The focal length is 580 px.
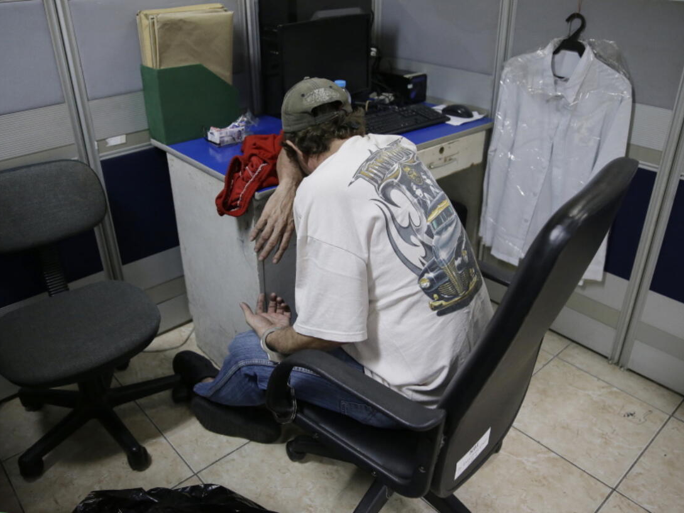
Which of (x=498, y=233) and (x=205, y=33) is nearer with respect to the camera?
(x=205, y=33)

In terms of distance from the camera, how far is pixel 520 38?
210cm

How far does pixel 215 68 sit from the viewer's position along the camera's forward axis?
200 centimetres

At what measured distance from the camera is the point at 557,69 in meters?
2.04

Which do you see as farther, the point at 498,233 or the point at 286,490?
the point at 498,233

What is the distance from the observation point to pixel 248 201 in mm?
1620

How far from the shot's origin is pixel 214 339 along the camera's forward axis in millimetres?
2177

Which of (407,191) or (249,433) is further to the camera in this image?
(249,433)

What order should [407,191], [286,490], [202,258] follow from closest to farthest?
1. [407,191]
2. [286,490]
3. [202,258]

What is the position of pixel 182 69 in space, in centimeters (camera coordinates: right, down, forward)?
(-52, -61, 190)

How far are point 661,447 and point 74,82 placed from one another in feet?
7.27

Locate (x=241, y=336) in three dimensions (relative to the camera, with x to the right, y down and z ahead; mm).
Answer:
(-285, 228, 1655)

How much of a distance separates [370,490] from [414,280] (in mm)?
664

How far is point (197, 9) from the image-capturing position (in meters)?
1.92

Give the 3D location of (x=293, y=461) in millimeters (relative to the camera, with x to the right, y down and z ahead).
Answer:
(-152, 638, 1818)

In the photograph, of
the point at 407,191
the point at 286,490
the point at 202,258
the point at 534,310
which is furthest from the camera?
the point at 202,258

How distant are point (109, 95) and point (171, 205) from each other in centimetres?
47

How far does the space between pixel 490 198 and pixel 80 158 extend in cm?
153

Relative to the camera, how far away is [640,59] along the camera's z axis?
6.03 ft

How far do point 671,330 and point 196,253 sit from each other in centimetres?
169

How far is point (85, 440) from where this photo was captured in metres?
1.88

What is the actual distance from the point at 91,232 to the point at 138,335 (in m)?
0.59

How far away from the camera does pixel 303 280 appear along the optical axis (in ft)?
4.10
